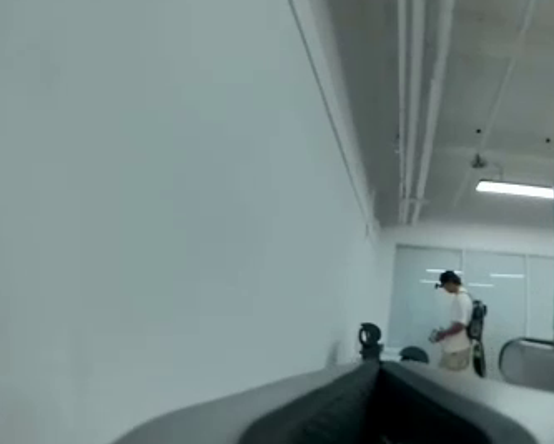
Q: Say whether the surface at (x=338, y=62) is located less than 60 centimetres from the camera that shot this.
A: no
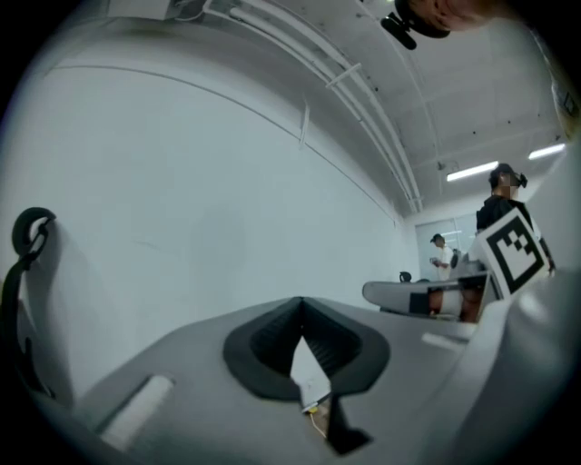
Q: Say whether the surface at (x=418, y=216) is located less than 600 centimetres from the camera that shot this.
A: yes
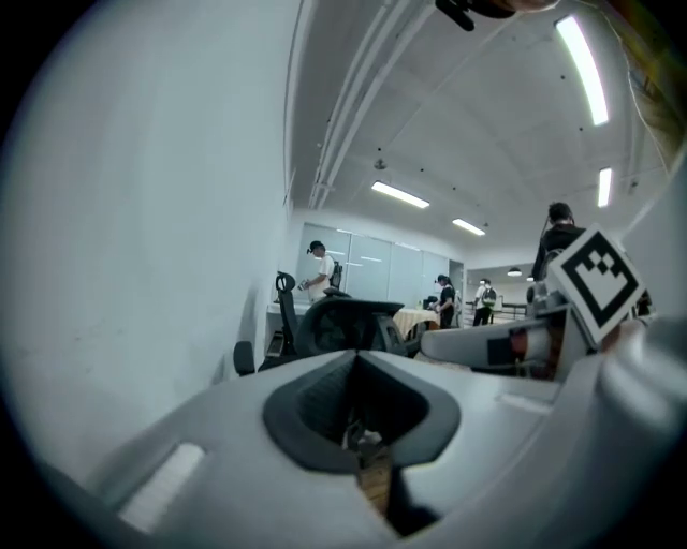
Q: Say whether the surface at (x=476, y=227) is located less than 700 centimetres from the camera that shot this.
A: yes
